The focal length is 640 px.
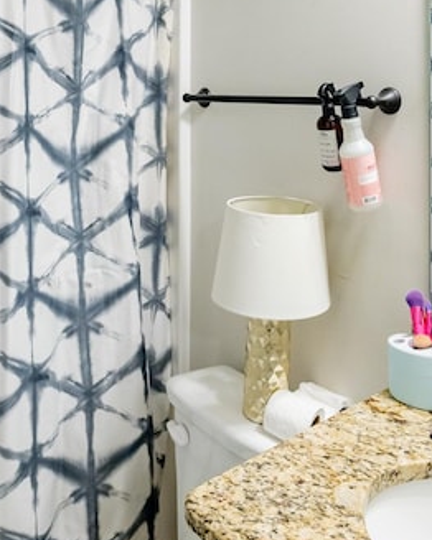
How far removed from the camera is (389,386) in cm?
117

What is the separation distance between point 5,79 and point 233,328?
814mm

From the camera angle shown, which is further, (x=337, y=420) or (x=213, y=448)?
(x=213, y=448)

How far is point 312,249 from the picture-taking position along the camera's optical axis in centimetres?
128

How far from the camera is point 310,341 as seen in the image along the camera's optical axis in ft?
4.81

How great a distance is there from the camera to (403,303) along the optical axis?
1.26 m

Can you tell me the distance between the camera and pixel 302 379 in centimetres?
150

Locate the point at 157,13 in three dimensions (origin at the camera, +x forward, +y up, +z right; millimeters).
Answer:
(1632, 676, -153)

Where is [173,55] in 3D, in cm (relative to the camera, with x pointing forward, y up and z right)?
(169, 58, -11)

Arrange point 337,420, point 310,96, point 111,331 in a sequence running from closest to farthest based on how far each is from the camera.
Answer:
1. point 337,420
2. point 310,96
3. point 111,331

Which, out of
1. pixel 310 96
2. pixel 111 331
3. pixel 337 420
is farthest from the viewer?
pixel 111 331

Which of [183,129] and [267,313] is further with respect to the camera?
[183,129]

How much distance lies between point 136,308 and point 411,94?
0.89 meters

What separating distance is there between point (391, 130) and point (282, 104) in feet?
0.95

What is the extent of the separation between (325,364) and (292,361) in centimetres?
10

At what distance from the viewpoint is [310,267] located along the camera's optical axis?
1278mm

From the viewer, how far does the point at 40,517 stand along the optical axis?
5.35 feet

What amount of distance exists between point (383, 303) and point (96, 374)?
77 cm

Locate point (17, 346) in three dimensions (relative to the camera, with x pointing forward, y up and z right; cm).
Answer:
(152, -17, -46)

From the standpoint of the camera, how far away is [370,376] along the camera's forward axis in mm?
1340

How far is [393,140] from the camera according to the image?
1.22m

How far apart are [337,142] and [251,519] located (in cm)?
73

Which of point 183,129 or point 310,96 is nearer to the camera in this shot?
point 310,96
